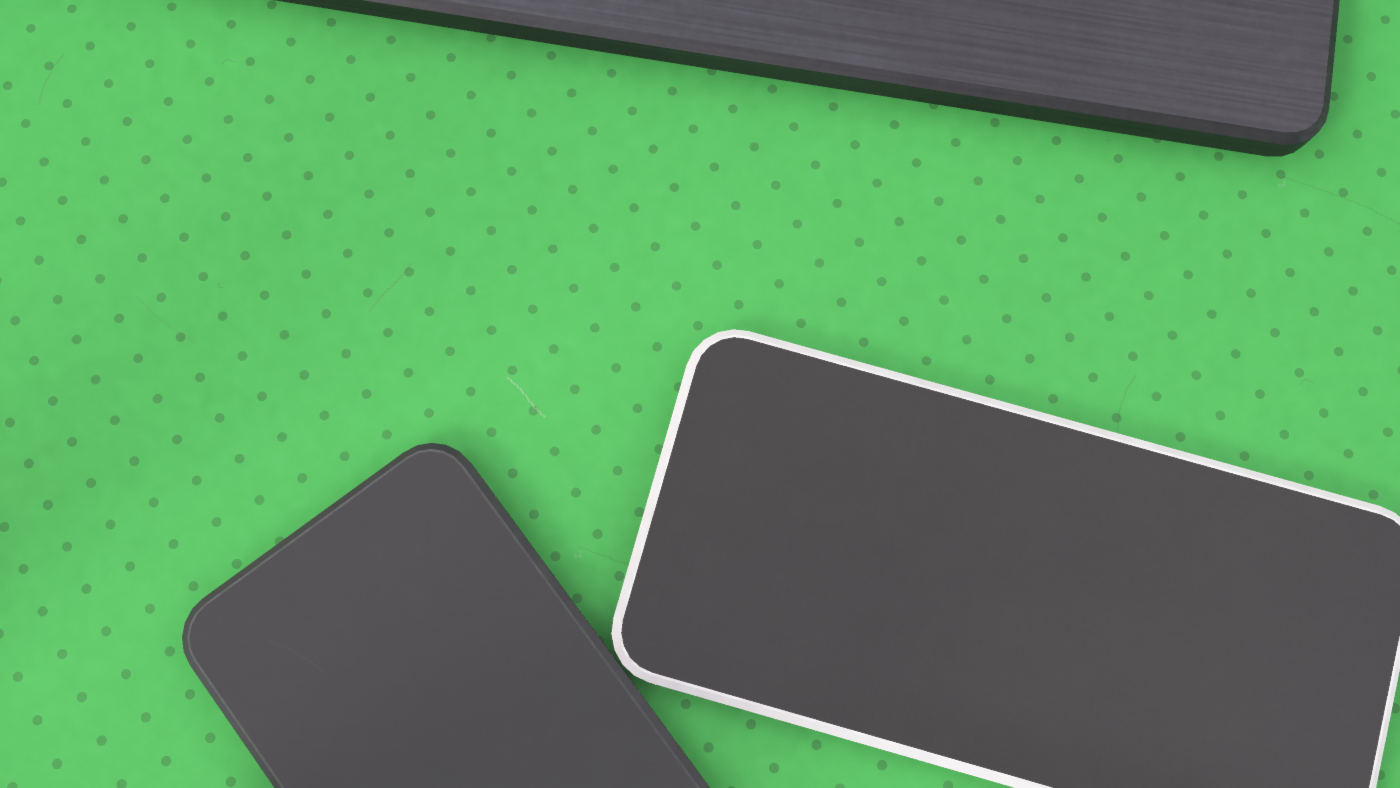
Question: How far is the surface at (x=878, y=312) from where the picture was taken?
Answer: 13.8 in

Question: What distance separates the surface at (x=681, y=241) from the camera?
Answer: 13.9 in

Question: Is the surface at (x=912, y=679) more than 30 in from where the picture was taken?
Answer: no

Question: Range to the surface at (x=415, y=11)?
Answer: 13.9 in

